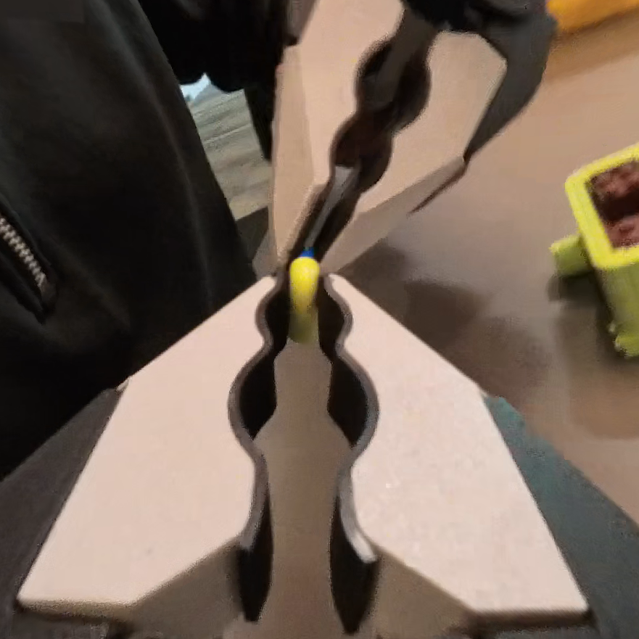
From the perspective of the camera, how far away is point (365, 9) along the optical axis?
17.7 cm

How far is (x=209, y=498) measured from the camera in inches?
2.97

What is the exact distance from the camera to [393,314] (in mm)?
285

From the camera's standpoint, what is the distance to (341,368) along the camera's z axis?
10.3 centimetres

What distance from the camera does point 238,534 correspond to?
2.78 inches

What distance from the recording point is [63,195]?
21.7 cm

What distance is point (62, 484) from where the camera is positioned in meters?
0.08

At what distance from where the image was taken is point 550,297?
0.25 m

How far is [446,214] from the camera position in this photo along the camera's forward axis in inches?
13.10
